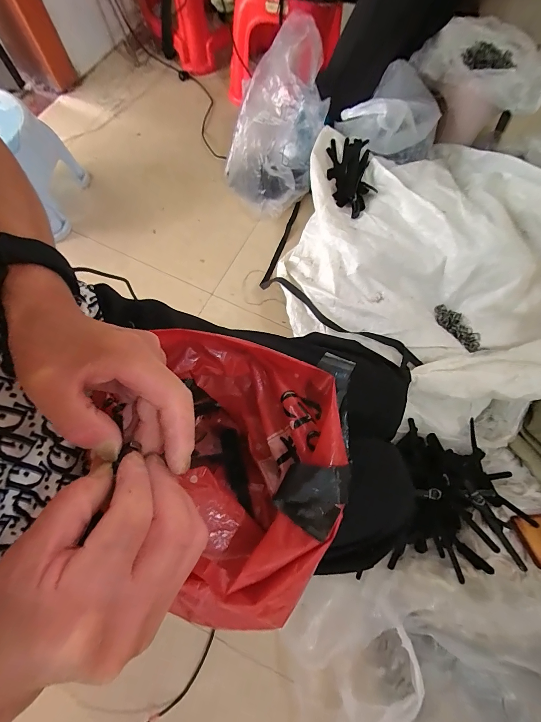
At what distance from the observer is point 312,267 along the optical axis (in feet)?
2.209

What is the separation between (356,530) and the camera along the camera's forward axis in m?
0.291

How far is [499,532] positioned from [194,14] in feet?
4.868

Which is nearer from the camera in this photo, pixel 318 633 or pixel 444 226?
pixel 318 633

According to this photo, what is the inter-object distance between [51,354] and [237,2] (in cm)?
118.9

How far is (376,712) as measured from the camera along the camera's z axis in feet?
1.546

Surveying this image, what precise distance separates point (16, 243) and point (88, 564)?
196 millimetres

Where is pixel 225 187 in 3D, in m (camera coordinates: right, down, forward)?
(-0.127, -0.489, 0.909)

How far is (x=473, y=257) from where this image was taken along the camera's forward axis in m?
0.585

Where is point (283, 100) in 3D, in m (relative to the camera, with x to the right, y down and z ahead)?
(0.031, -0.604, 0.747)

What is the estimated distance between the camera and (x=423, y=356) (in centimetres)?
56.6

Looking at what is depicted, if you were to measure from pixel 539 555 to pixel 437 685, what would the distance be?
251 mm

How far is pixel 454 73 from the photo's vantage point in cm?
76.5

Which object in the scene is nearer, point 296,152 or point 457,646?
point 457,646

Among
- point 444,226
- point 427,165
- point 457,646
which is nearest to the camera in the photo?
point 457,646

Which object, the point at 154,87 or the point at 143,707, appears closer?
the point at 143,707

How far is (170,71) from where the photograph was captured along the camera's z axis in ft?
3.437

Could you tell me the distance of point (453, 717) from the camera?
450 mm

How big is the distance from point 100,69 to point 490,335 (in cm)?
138.3

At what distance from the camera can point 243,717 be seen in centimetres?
52.6

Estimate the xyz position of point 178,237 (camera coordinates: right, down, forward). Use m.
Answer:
(-0.247, -0.332, 0.871)

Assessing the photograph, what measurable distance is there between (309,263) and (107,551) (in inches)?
25.34

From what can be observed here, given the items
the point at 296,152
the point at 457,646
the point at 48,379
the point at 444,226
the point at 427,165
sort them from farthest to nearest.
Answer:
1. the point at 296,152
2. the point at 427,165
3. the point at 444,226
4. the point at 457,646
5. the point at 48,379
